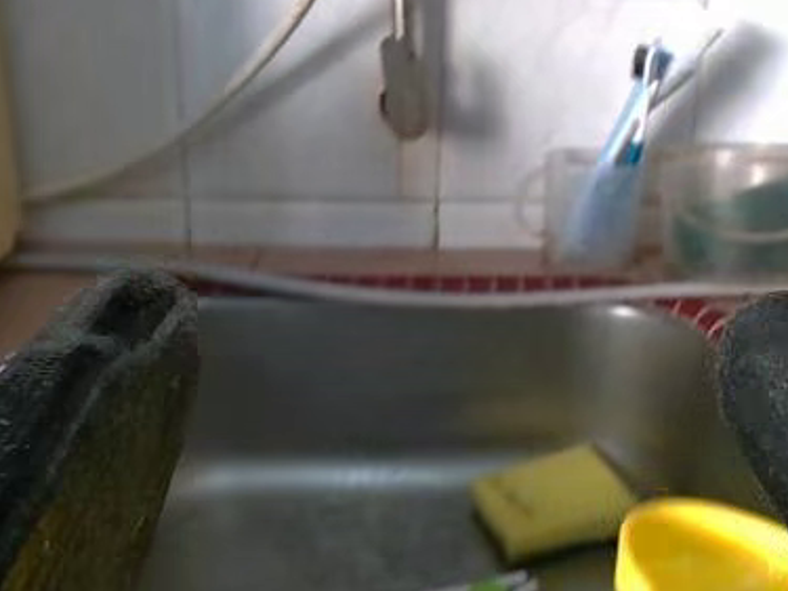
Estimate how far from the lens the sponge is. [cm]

56.5

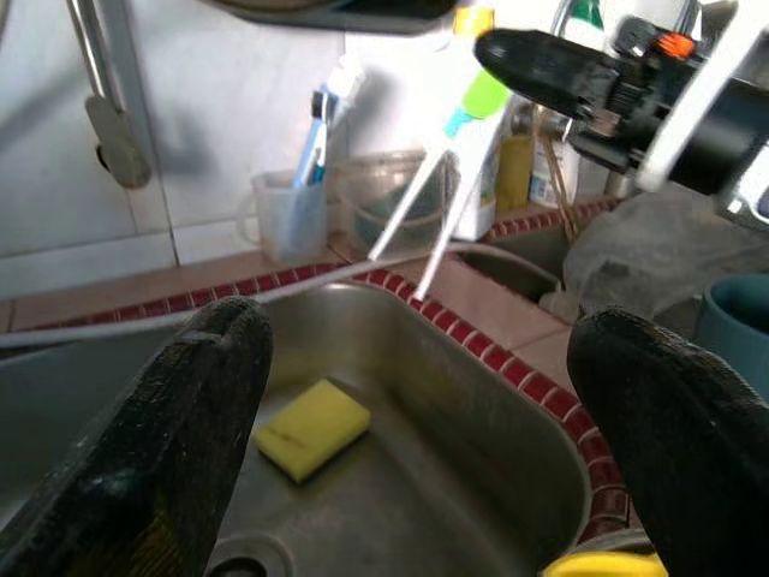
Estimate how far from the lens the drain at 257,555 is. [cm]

37.9

